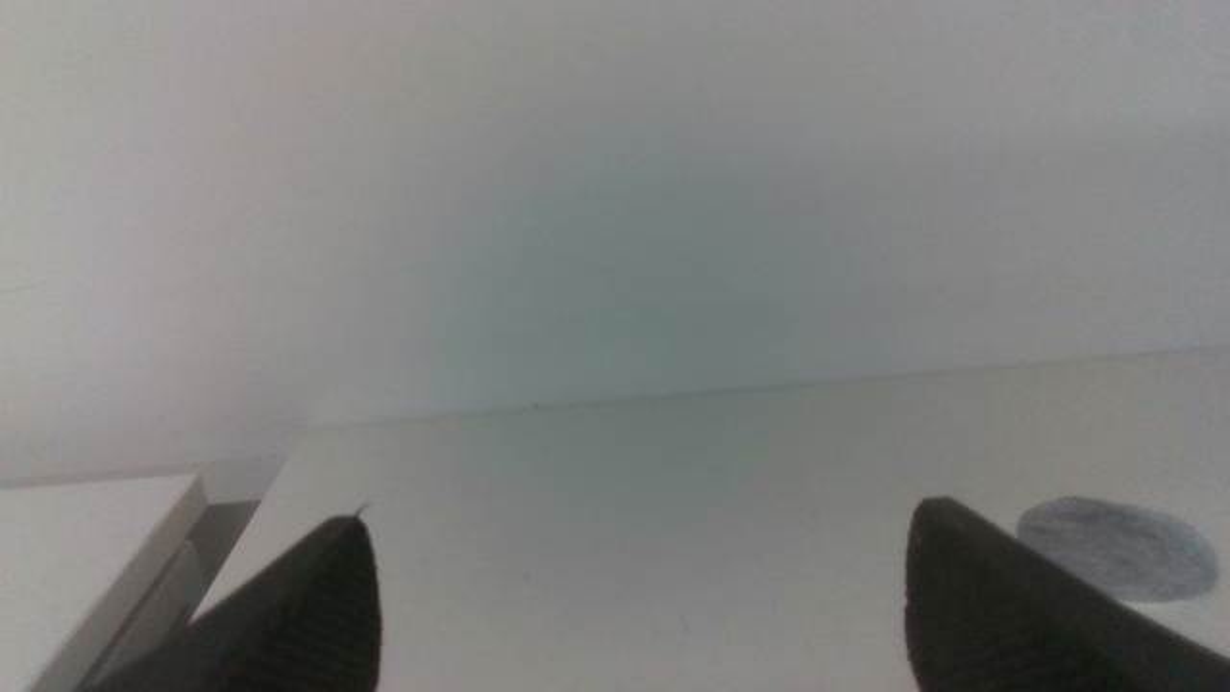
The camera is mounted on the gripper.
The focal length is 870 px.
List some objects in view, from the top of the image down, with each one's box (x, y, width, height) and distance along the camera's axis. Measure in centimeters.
1. white drawer cabinet: [202, 352, 1028, 340]; 48.6 cm
2. white drawer cabinet: [0, 475, 206, 217]; 51.4 cm
3. gray stone: [1017, 496, 201, 108]; 43.9 cm

